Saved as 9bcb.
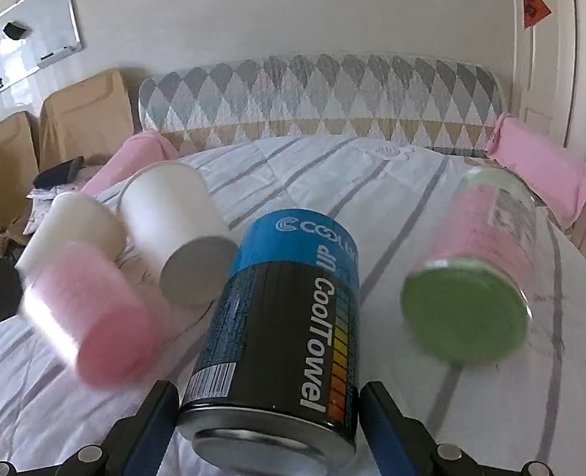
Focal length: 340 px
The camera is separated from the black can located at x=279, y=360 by 0.094 m.
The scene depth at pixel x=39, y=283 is 0.142 m.
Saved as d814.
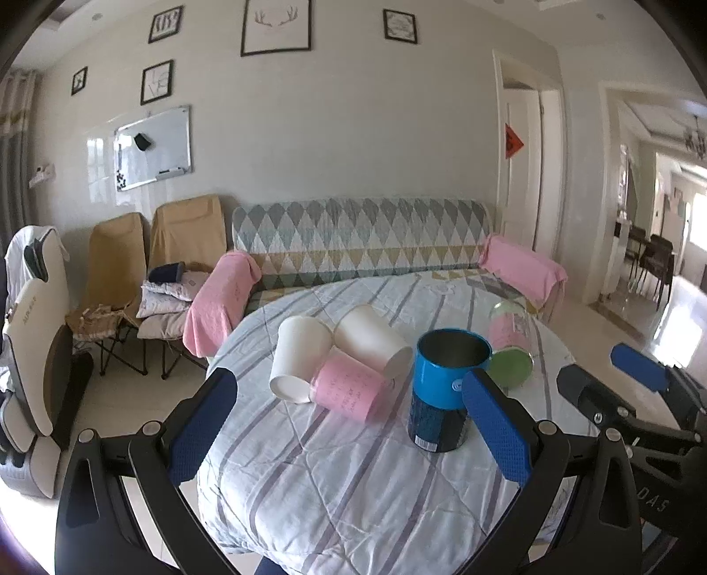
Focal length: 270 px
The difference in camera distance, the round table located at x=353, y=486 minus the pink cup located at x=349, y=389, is -0.056 m.
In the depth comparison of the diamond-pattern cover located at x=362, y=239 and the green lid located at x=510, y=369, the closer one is the green lid.
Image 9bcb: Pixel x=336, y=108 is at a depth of 1.225 m.
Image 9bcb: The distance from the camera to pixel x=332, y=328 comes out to 0.111 m.
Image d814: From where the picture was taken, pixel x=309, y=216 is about 1.377 m away.
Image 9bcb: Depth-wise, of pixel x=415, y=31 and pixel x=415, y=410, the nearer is pixel x=415, y=410.
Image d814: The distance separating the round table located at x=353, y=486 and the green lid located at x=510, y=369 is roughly 0.217 m.
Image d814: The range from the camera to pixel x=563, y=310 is 1.744 m.
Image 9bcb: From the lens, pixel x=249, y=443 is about 0.082 m away.
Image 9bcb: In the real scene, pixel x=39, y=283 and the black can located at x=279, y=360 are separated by 0.141 m, point to point.
